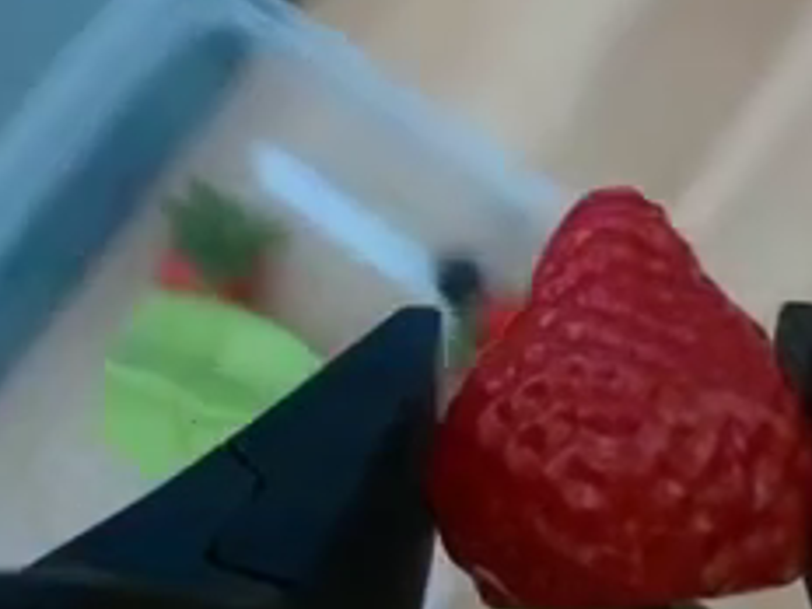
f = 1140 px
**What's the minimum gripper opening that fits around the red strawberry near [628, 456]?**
2.7 cm

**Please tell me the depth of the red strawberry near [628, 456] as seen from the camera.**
8.3 cm

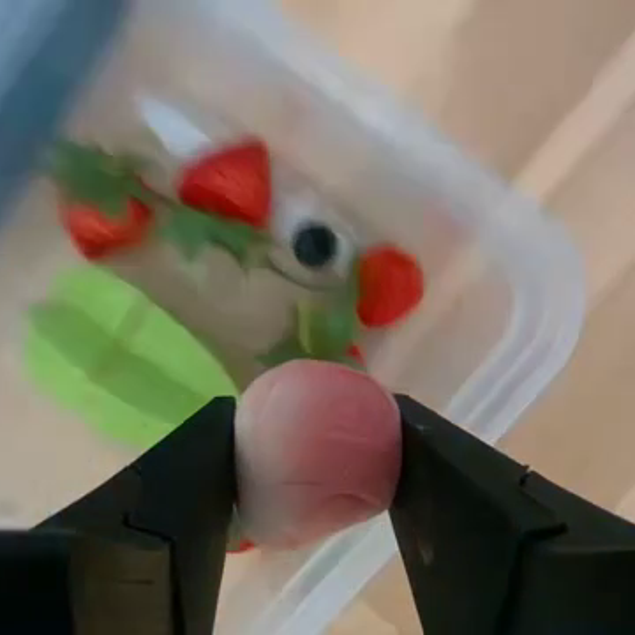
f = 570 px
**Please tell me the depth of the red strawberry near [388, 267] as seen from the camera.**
18.4 cm

